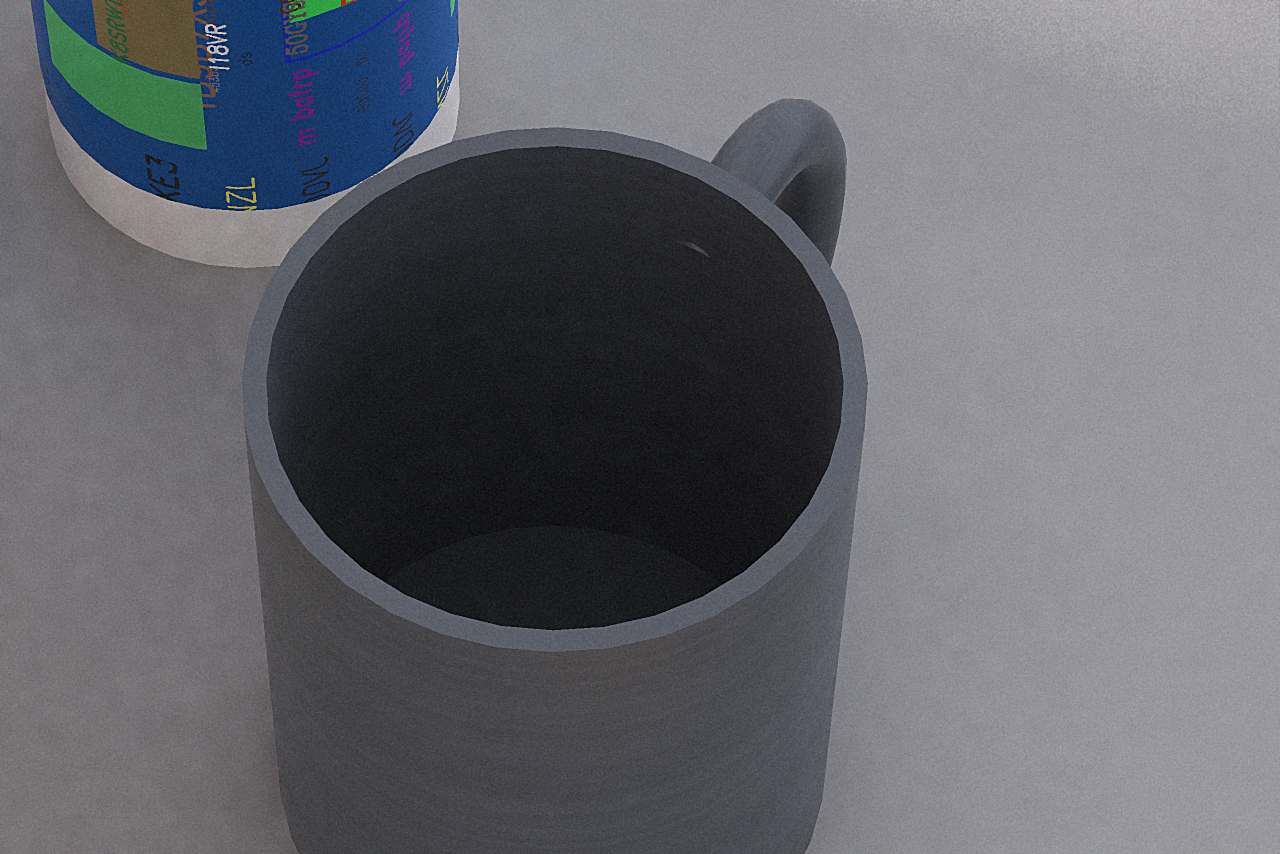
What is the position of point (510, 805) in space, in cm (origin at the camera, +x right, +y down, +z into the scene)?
(-1.6, 4.8, 58.2)

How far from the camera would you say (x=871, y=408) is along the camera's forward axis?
2.244ft

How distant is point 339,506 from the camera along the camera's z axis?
24.89 inches

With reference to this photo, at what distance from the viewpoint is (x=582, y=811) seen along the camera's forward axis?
1.914 ft

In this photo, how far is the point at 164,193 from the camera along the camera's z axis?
0.682m

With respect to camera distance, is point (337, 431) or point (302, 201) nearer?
point (337, 431)

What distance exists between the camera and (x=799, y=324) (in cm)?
59.0

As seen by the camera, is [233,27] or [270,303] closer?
[270,303]

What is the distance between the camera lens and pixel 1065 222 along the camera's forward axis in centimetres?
70.3

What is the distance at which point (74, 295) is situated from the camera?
0.692 m

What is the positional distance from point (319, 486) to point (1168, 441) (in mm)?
136

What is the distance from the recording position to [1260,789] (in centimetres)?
65.1

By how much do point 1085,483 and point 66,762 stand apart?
155 millimetres

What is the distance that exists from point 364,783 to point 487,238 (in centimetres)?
7.3

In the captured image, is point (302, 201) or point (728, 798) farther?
point (302, 201)

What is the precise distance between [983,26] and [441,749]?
0.198m

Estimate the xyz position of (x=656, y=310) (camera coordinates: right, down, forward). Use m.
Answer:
(0.002, -0.016, 0.615)
